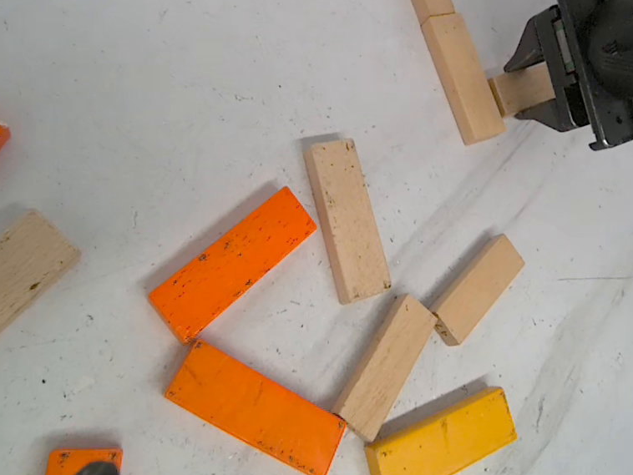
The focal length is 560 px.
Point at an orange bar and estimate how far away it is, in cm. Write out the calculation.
Location: (220, 389)
Edge pixels: (180, 367), (334, 454)
Size in the image = sqrt((334 - 180)^2 + (454 - 367)^2) = 177 px
True size ≈ 8.8 cm
Distance = focal length * true size / size in the image = 560 * 8.8 / 177 = 27.8 cm
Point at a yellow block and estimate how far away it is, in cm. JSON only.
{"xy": [415, 459], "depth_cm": 30.5}
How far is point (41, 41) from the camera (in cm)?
29.2
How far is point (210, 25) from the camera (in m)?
0.337
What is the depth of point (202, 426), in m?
0.277
